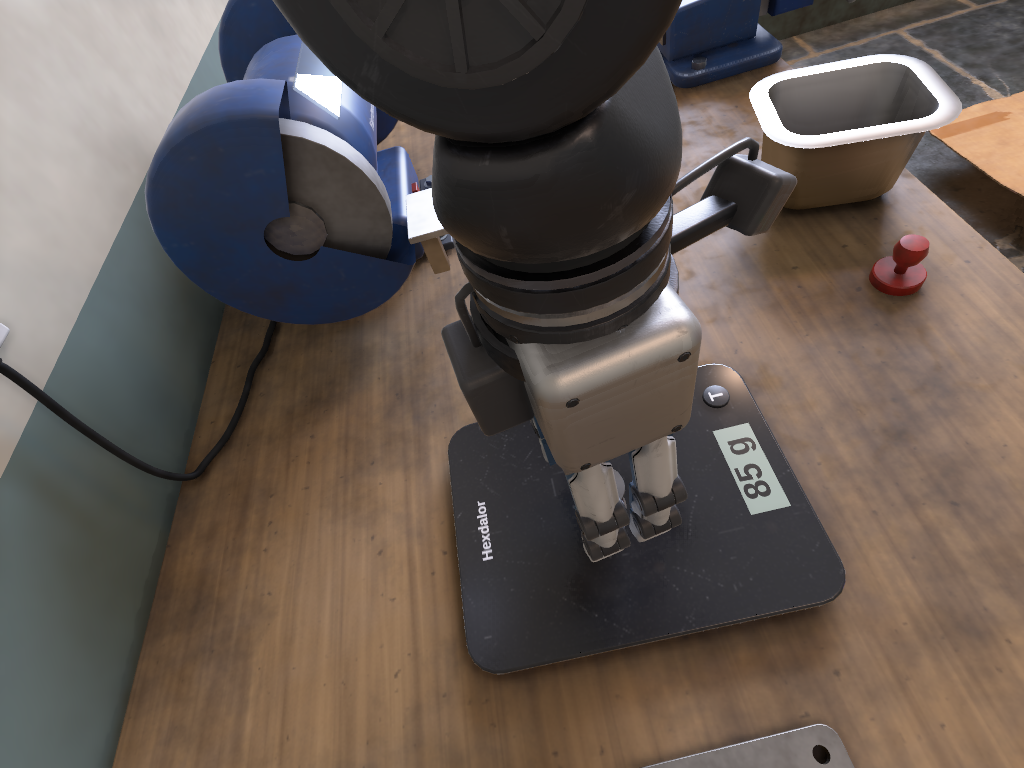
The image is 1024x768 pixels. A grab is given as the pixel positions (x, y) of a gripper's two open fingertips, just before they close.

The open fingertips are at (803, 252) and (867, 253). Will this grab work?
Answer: No

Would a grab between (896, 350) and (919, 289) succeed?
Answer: No

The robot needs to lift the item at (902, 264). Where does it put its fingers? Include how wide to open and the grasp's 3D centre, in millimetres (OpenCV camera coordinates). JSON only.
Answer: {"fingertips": [[867, 264], [932, 281]], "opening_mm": 44, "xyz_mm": [299, -86, 402]}

